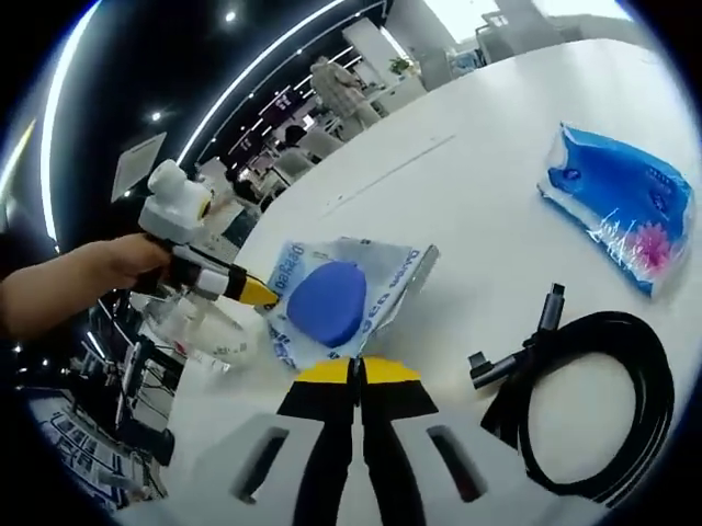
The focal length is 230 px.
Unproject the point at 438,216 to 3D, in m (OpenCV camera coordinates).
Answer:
(0.079, -0.040, 0.210)

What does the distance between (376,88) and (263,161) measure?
10.920 ft

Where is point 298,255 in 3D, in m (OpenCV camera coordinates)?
(-0.061, -0.003, 0.245)

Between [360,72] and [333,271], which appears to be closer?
[333,271]

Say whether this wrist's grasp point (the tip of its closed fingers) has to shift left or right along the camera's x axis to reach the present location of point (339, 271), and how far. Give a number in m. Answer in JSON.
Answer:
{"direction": "left", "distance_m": 0.025}

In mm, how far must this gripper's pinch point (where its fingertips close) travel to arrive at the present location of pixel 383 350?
28

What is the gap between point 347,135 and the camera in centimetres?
240.8

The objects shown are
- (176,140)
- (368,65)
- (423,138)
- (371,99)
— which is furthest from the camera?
(368,65)

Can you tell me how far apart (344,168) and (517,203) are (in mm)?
484

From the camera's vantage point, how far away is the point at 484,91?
37.3cm

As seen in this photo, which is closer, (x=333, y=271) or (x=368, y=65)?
(x=333, y=271)

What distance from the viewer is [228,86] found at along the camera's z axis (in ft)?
9.07

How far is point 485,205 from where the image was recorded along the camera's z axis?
0.578 feet

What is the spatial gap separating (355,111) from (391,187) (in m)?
2.45

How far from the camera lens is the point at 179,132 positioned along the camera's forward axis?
9.248 ft

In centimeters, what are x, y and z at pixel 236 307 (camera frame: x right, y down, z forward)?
(-24.0, 9.8, 41.7)

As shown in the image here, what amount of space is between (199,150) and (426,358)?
605.0cm

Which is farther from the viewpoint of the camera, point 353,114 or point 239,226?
point 239,226

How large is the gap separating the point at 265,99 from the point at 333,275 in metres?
5.94

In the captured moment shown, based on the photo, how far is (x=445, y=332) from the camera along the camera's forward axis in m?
0.13

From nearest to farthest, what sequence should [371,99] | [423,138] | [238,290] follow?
[238,290]
[423,138]
[371,99]

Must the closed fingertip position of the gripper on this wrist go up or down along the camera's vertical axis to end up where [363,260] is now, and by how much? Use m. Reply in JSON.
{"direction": "up", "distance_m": 0.054}

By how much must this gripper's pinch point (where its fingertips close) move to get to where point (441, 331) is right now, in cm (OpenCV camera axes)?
(4.3, -1.0, 0.6)

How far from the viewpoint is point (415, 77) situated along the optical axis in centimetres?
219.0

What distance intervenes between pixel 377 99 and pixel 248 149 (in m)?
2.04

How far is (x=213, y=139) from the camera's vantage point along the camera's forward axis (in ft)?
13.97

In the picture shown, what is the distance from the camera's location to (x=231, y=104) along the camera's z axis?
370.6cm
